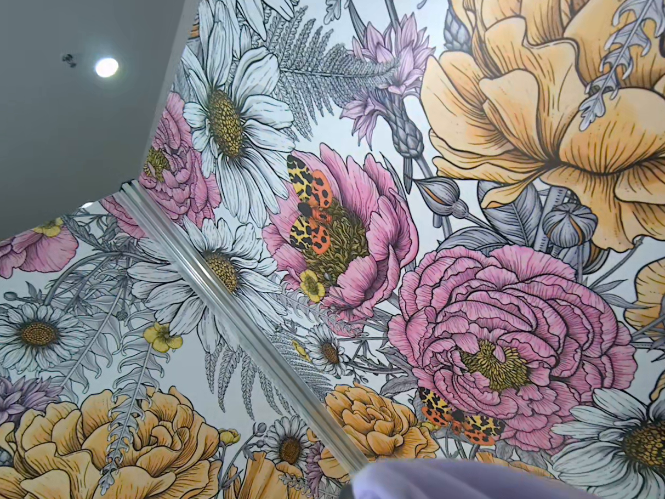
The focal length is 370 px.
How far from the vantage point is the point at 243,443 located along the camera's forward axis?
2.493 ft

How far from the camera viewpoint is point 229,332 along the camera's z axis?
0.84 meters

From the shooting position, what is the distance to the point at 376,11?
16.82 inches

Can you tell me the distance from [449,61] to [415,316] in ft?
1.10

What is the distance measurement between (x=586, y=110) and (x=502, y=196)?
0.359 feet

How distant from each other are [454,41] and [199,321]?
0.69 meters

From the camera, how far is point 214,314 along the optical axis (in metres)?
0.84

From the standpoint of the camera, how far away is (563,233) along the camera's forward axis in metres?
0.40

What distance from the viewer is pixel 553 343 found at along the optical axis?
45.2 centimetres

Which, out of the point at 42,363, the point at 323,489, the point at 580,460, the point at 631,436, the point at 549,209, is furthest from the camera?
the point at 323,489

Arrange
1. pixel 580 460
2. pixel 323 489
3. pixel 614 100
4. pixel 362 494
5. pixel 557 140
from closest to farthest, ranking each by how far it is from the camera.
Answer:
pixel 362 494 < pixel 614 100 < pixel 557 140 < pixel 580 460 < pixel 323 489

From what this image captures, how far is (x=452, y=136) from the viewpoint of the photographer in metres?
0.43

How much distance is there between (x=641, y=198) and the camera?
1.116 ft

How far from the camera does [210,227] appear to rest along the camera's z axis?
786 mm

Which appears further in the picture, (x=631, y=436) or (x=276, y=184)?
(x=276, y=184)

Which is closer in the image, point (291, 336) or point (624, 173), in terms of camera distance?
point (624, 173)

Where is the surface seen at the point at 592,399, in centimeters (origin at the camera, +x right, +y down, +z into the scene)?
(35.2, 18.9, 45.0)

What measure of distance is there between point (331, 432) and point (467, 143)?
2.294ft

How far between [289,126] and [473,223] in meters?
0.29

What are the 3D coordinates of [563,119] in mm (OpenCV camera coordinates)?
(227, -118, 357)

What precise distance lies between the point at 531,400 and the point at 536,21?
0.45m

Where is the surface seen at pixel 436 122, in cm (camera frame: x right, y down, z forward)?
(12.1, -13.4, 43.3)

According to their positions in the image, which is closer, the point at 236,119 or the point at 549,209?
the point at 549,209
